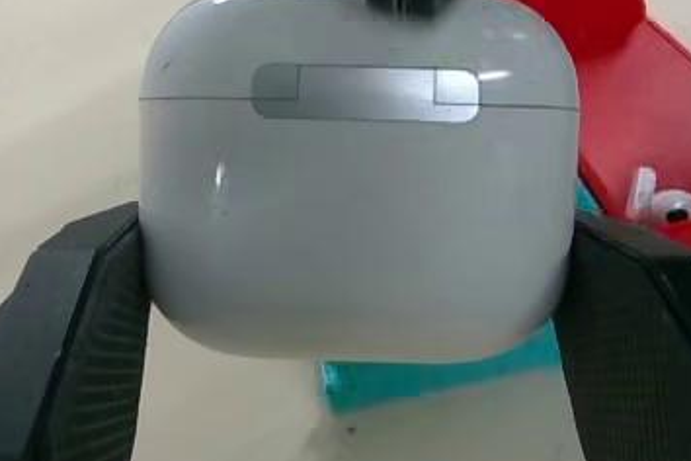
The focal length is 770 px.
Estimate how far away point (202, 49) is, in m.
0.091
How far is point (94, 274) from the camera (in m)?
0.079
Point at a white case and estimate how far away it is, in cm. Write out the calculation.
Position in the image: (358, 174)
Edge pixels: (141, 167), (576, 181)
Size in the image = √((576 − 141)² + (181 − 167)²) = 435 px
Actual size ≈ 5.2 cm
Depth = focal length × actual size ÷ size in the image = 770 × 5.2 ÷ 435 = 9.2 cm
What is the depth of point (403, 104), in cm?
8.7
